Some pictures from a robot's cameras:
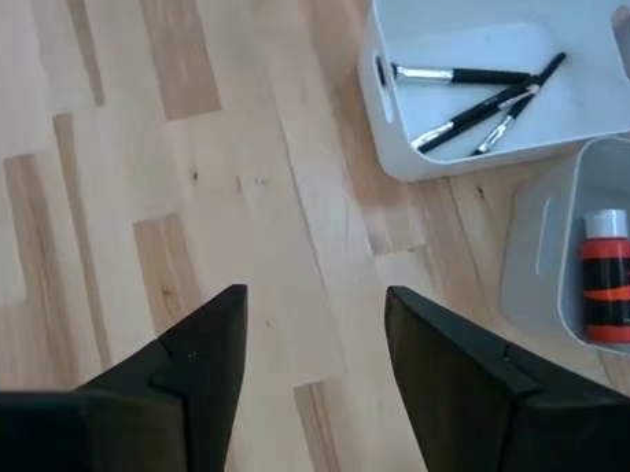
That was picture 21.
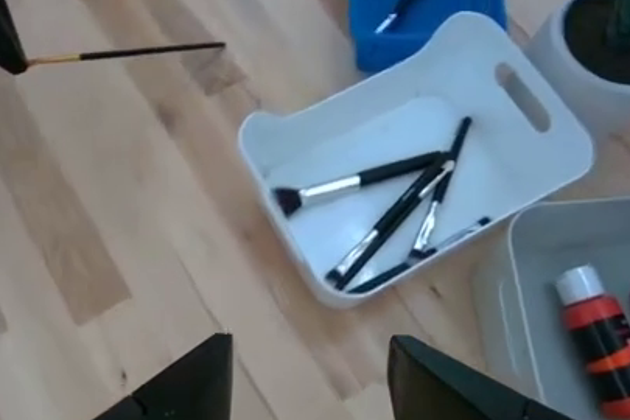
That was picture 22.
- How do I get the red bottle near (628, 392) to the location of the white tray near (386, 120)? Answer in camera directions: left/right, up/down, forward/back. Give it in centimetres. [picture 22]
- left 13.2 cm / up 19.7 cm / forward 9.0 cm
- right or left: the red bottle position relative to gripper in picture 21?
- right
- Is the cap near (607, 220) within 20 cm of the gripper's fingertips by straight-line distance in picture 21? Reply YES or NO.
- NO
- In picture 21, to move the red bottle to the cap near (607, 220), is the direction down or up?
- up
